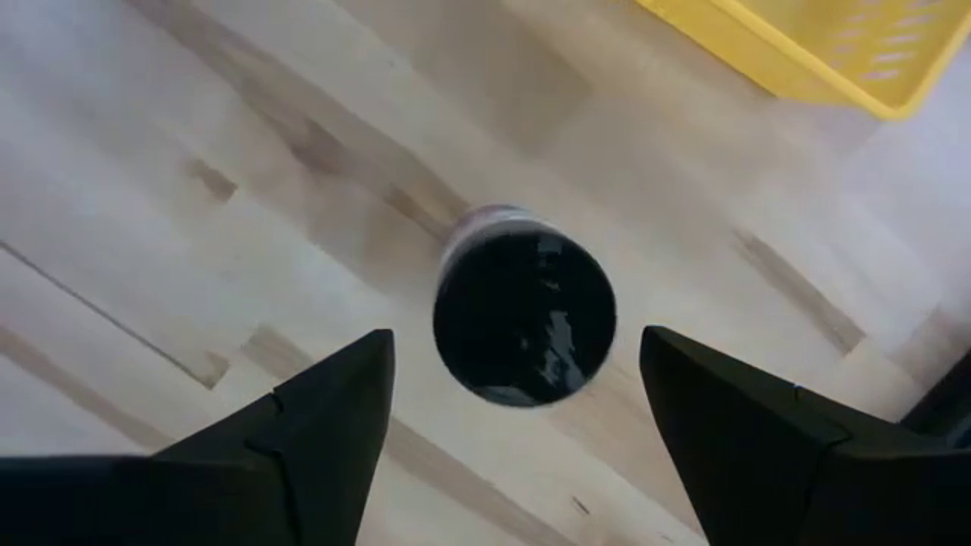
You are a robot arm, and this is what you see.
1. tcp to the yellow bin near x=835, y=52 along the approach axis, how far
128 millimetres.
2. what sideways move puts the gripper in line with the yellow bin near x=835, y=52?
Right: 136 millimetres.
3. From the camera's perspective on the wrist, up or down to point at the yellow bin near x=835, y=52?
Up.
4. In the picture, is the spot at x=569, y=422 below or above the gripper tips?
The spot at x=569, y=422 appears below the gripper tips in the picture.
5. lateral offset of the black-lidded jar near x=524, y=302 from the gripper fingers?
Left: 1 millimetre.
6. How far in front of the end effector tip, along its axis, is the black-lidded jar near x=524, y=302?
9 millimetres.
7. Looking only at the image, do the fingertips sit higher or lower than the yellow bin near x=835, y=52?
The fingertips are lower in the image.
